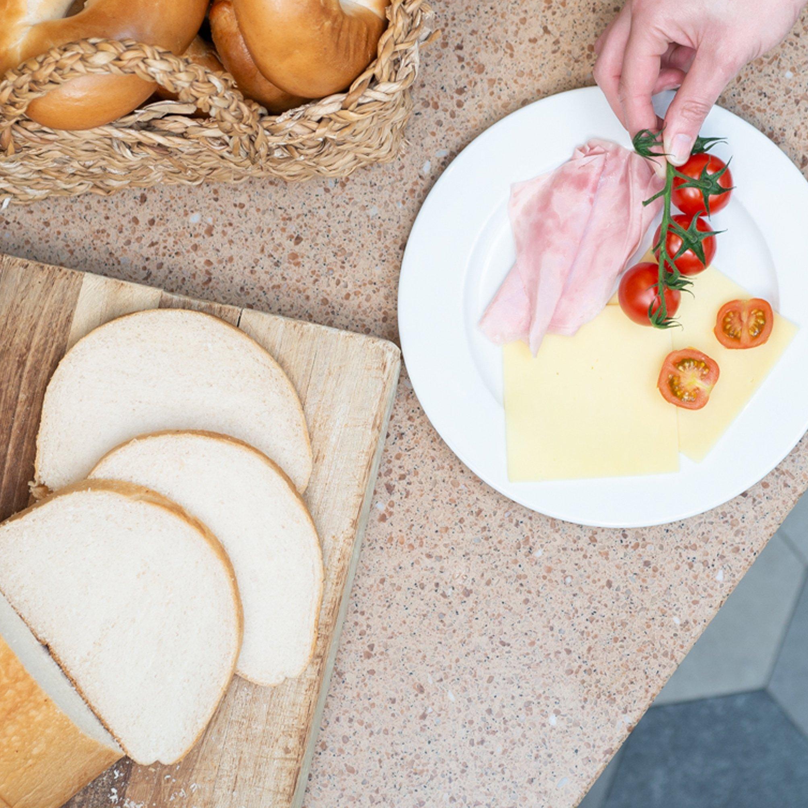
In this image, the depth of the cheese slice at (726, 359) is roughly 60 centimetres.
The camera's distance to the white plate comes out to 60 centimetres.
Comparing the bagel at (240, 50) and the sliced ham, the more distant object is the sliced ham.
The slice of white bread at (125, 608) and the sliced ham at (571, 242) sit about 31 centimetres from each other.
In the real world, the longest dimension of the cheese slice at (726, 359) is about 10 centimetres.
The sliced ham has a width of 7 centimetres.
The real width of the slice of white bread at (125, 608) is roughly 14 centimetres.
